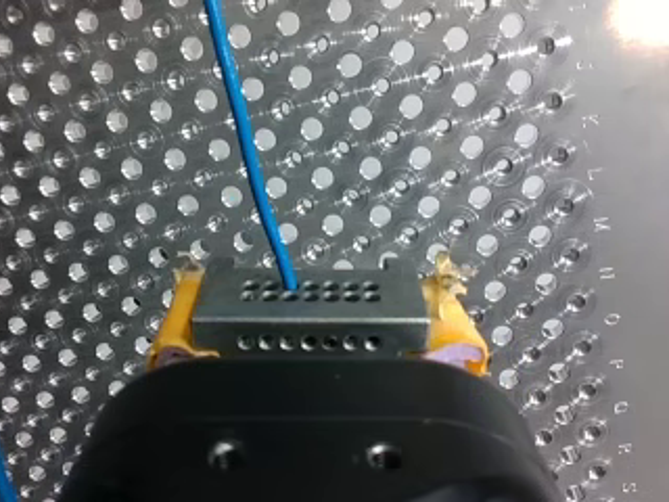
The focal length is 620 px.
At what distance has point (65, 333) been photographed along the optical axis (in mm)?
293

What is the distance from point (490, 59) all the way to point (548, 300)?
99 millimetres

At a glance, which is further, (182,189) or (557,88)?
(182,189)

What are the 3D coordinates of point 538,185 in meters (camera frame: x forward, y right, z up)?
(0.248, 0.079, 0.026)

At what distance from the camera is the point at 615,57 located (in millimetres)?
232

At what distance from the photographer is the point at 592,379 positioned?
0.267 metres

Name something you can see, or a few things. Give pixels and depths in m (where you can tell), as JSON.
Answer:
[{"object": "blue cable", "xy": [247, 147]}, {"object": "grey connector", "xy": [306, 304], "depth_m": 0.121}]

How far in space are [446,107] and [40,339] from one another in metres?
0.215

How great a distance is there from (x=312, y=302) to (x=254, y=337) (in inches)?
0.53

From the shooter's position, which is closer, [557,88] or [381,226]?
[557,88]

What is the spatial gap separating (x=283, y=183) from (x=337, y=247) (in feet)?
0.117

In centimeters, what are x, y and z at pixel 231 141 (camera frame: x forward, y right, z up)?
(25.8, -4.3, 4.5)

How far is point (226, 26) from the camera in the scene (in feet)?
0.805

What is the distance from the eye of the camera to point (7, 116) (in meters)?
0.267

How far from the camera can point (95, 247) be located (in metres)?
0.279

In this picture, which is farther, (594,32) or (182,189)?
(182,189)

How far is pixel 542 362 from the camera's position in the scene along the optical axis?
26.8 centimetres

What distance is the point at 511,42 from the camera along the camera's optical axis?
0.771 feet
